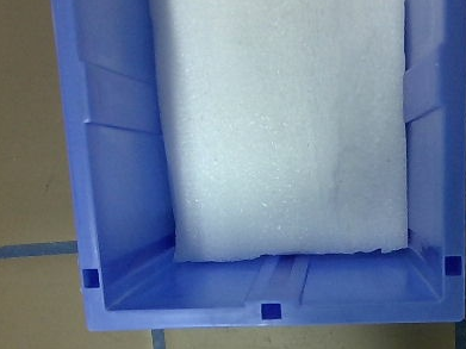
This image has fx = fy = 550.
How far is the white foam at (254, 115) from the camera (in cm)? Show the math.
True size ≈ 16.4 cm
Edges: (161, 115), (402, 115)
Size in pixels = 402 − 161 = 241 px
Depth = focal length × true size ÷ size in pixels = 550 × 16.4 ÷ 241 = 37.4 cm
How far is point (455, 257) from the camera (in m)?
0.28
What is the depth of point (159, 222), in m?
0.38
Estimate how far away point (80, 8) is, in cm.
27.9
